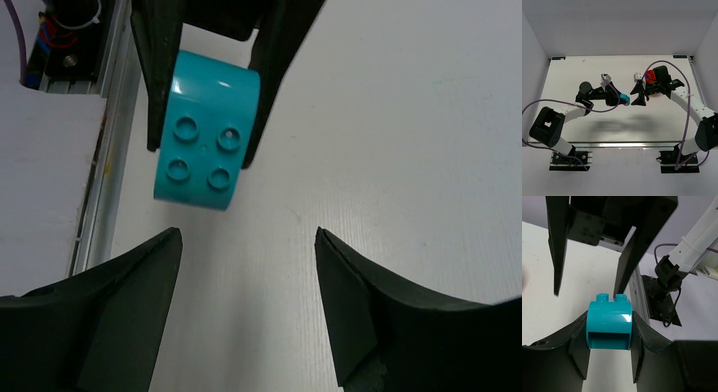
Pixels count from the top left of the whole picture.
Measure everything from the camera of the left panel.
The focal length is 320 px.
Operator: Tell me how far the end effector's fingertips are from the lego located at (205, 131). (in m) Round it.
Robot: Roughly 0.05 meters
